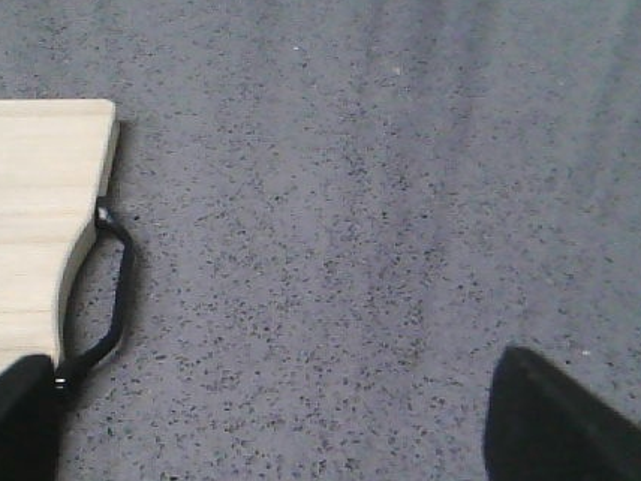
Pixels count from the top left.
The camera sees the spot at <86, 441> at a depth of 0.283 metres.
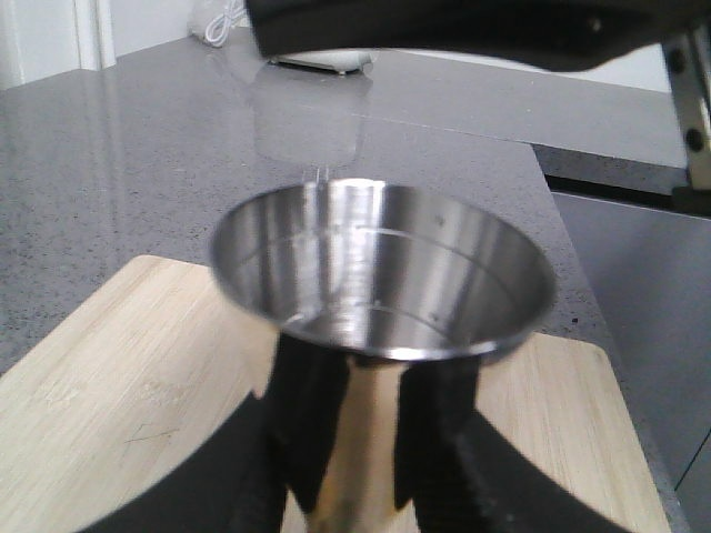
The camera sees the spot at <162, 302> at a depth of 0.294 metres.
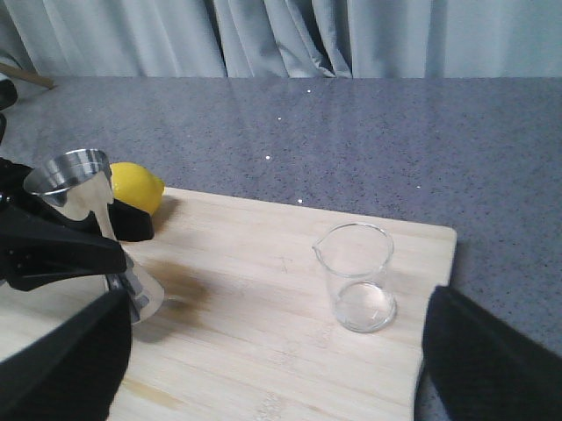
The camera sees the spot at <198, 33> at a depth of 0.736 metres.
